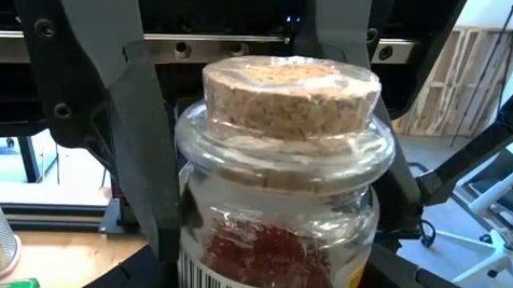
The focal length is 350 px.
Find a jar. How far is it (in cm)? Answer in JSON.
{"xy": [286, 145], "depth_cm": 5.2}
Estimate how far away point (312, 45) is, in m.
0.102
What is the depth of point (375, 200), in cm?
6.9
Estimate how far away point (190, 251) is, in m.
0.068
